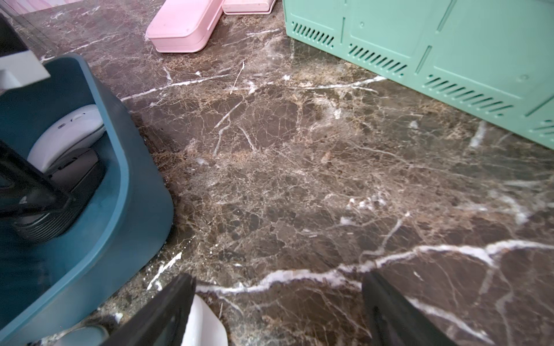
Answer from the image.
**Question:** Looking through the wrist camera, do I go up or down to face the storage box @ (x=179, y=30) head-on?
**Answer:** up

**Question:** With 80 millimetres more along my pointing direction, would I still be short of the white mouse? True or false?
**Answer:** true

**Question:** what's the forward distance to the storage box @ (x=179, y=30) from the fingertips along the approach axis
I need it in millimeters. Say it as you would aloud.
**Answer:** two hundred fifty-one millimetres

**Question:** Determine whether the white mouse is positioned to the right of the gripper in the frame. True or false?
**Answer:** false

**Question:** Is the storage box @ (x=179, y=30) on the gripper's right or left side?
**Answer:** left

